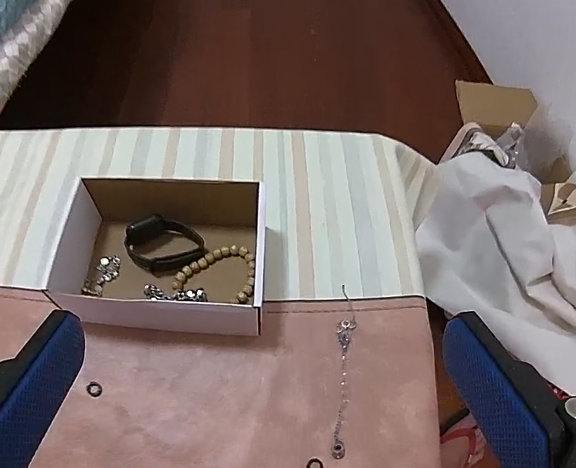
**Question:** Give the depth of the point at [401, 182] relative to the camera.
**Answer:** 48.3 cm

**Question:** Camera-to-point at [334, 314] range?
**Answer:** 39.6 cm

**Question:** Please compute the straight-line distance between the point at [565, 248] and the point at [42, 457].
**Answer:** 79.5 cm

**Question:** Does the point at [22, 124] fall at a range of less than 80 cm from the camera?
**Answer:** No

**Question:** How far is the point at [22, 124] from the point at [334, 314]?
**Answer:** 116.0 cm

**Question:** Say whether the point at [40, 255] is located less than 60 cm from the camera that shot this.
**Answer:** Yes

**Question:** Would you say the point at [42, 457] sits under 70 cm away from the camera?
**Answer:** Yes

